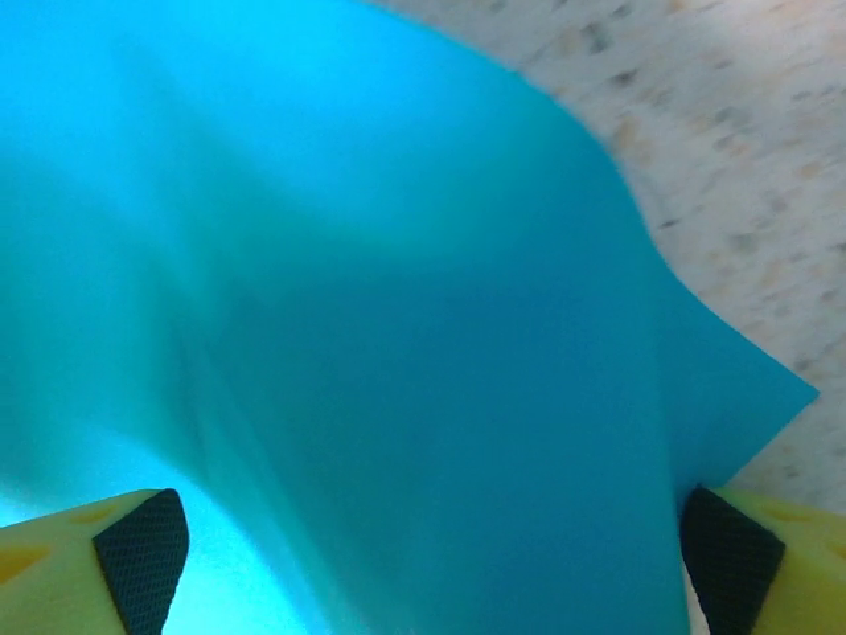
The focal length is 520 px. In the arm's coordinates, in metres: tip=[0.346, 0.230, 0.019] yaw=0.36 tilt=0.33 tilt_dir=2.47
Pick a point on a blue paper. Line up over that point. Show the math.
Blue paper: at (315, 257)
Spot straight below the gripper: (439, 492)
Gap right in the image ≈ -0.022 m
Gap up in the image ≈ 0.046 m
Image right, in the arm's axes = (cos(yaw), sin(yaw)) = (cos(0.36), sin(0.36)) = (0.936, 0.352)
Image up, in the arm's axes = (-sin(yaw), cos(yaw)) = (-0.352, 0.936)
Move = gap right × image right + gap up × image up = -0.022 × (0.936, 0.352) + 0.046 × (-0.352, 0.936) = (-0.037, 0.035) m
Target = tip + move = (0.346, 0.230) + (-0.037, 0.035) = (0.309, 0.265) m
Length of the move = √((-0.037)² + 0.035²) = 0.051 m
Lined up before moving (within 0.02 m)? 0.051 ≥ 0.02, so no
